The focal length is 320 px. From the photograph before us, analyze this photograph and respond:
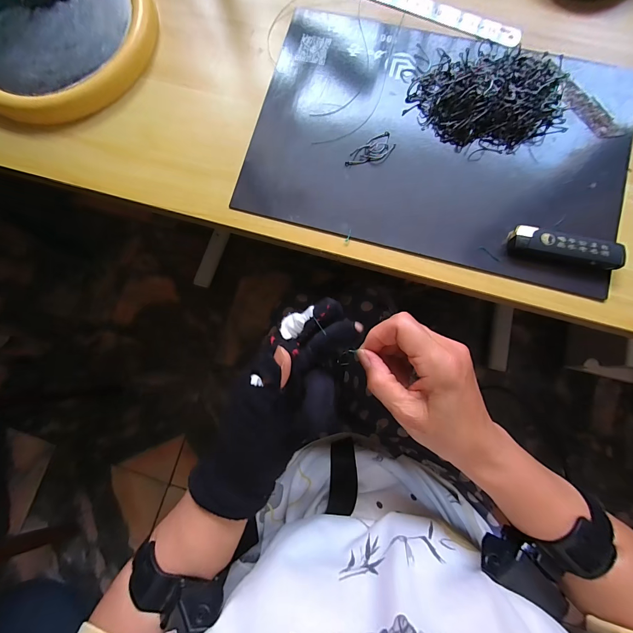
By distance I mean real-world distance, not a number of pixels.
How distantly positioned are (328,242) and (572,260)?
0.182 meters

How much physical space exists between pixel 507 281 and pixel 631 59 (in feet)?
0.753

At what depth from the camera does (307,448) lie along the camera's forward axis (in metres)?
0.461

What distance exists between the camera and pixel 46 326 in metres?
1.112

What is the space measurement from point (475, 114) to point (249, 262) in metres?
0.910

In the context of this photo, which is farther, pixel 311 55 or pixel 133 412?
pixel 133 412

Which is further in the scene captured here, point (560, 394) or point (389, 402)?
point (560, 394)

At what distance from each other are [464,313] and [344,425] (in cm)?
72.2

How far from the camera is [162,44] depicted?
29.4 centimetres

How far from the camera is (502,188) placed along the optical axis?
255 mm

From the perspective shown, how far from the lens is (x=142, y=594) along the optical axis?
0.818ft

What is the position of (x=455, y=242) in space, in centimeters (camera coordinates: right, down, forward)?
(11.0, -5.9, 25.0)

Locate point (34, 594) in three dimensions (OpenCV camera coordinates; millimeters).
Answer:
(-857, 845, 963)

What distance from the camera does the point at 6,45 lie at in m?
0.287

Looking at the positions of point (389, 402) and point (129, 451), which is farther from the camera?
point (129, 451)

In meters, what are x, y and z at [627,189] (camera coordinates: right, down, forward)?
(0.246, -0.101, 0.250)

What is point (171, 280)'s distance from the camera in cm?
110.3

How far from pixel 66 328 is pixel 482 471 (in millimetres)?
1324

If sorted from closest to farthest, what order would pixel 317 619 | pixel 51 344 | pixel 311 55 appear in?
pixel 317 619
pixel 311 55
pixel 51 344

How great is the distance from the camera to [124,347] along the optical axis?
1.077 metres

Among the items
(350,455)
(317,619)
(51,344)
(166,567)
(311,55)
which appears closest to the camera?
(317,619)

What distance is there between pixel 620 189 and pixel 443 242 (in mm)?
146

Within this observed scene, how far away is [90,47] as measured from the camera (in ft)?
0.917
